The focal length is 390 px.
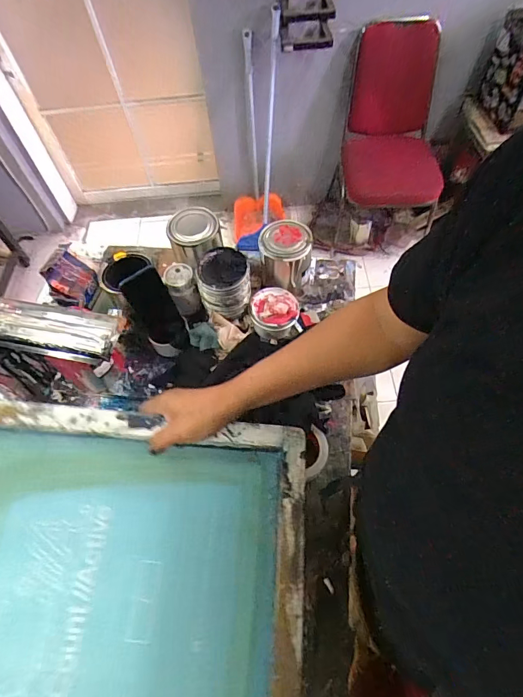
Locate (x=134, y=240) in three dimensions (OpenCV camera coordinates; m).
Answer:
(-0.825, -0.701, 2.545)

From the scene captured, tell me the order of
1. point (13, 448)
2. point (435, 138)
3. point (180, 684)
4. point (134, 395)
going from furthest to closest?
point (435, 138)
point (134, 395)
point (13, 448)
point (180, 684)

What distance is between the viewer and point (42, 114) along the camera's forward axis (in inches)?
78.03

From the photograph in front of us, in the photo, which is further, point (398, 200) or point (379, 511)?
point (398, 200)

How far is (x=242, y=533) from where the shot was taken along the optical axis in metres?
0.471

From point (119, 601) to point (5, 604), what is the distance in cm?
12.0

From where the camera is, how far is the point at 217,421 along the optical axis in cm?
48.0

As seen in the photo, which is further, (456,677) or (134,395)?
(134,395)

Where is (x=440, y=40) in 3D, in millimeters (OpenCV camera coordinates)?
(787, -1357, 1716)

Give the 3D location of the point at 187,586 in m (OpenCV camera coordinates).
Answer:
(-0.084, 0.271, 0.443)

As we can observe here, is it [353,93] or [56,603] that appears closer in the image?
[56,603]

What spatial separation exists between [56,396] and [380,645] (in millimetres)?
722

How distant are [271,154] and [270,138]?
4.09 inches

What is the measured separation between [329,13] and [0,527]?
1867 millimetres

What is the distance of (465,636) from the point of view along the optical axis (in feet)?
1.837

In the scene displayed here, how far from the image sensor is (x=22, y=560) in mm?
443

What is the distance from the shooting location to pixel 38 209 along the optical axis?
2.175 m

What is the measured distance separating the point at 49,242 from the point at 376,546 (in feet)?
7.818

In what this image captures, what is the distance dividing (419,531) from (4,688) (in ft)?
1.932

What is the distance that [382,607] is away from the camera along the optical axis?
60.1cm

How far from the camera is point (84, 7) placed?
1.686 metres

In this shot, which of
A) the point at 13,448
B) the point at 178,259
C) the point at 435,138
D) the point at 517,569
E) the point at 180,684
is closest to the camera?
the point at 180,684

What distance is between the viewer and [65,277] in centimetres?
74.6
